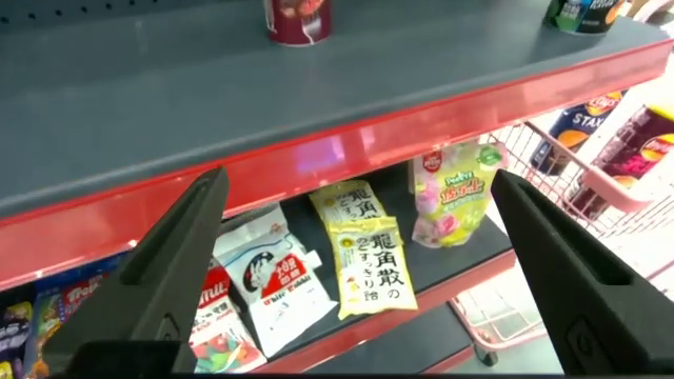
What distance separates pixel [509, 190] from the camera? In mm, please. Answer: 119 millimeters
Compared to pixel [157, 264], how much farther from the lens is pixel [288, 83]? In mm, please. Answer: 208 millimeters
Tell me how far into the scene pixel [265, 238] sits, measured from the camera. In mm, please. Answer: 623 millimeters
